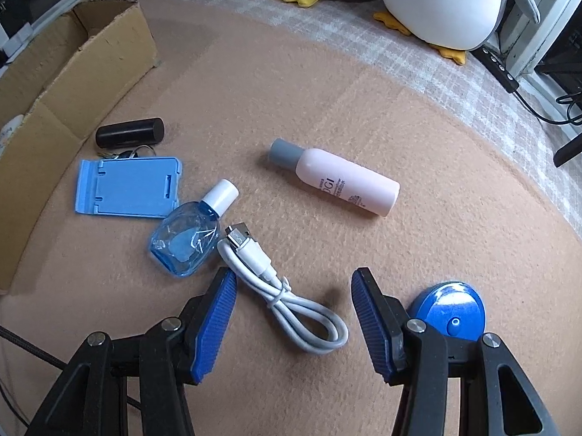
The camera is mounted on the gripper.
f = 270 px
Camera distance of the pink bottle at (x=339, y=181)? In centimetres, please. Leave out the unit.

13.3

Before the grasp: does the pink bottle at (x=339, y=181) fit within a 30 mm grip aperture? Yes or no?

yes

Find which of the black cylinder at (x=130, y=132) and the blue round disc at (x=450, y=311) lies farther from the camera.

black cylinder

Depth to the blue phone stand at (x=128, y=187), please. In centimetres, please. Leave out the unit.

13.9

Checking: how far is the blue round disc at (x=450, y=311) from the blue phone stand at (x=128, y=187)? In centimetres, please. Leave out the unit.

19.3

